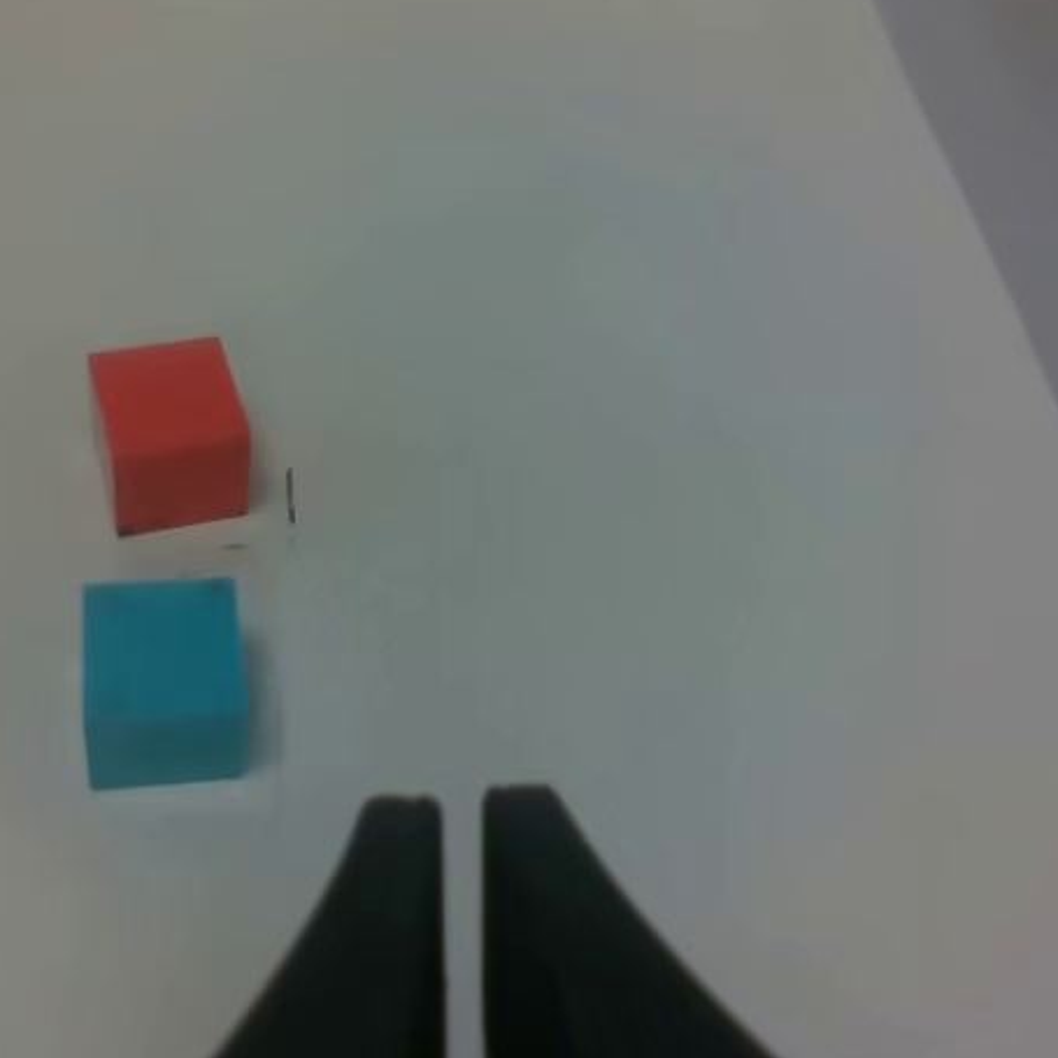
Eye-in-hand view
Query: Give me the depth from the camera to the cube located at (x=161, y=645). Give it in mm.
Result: 363 mm
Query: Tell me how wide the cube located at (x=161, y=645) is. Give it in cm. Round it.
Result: 4 cm
